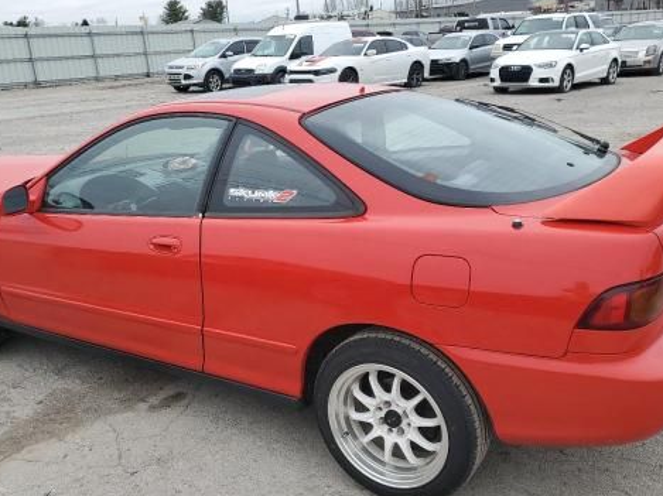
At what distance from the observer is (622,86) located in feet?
62.7

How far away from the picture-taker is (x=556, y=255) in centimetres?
228

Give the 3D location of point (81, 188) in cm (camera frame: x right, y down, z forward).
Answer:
(-122, -29, 351)

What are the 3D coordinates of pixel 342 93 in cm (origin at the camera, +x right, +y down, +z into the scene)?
(5, -70, 335)

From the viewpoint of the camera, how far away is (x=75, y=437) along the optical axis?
3.31 meters

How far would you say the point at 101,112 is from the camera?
18.8 m

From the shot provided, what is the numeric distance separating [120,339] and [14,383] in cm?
92

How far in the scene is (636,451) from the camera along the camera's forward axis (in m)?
3.02

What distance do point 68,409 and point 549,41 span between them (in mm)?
18068

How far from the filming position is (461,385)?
8.16 ft

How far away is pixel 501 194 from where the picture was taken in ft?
8.54

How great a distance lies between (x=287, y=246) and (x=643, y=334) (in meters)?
1.26

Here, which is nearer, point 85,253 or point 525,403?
point 525,403

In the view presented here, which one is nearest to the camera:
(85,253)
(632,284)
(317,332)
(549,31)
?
(632,284)

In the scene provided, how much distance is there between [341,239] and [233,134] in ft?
2.49

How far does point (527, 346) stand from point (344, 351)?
68 centimetres

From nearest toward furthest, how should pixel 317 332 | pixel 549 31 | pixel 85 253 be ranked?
1. pixel 317 332
2. pixel 85 253
3. pixel 549 31

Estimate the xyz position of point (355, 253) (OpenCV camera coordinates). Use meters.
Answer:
(0.08, 0.02, 2.58)

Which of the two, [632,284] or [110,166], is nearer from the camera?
[632,284]

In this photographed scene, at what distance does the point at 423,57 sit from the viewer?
73.4 ft

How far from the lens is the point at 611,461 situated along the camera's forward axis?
296 centimetres

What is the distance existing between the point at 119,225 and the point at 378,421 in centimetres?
146

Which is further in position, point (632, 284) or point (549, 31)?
point (549, 31)
